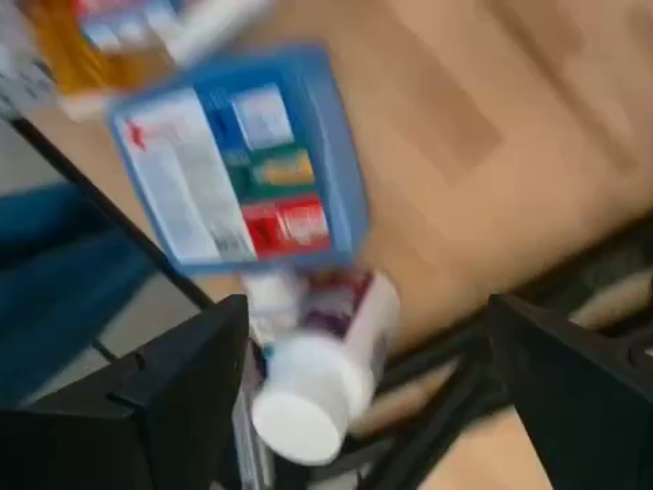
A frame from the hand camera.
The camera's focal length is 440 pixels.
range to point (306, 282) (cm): 33
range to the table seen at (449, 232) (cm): 30
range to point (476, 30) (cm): 24
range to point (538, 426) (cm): 9
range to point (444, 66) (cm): 25
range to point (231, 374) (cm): 9
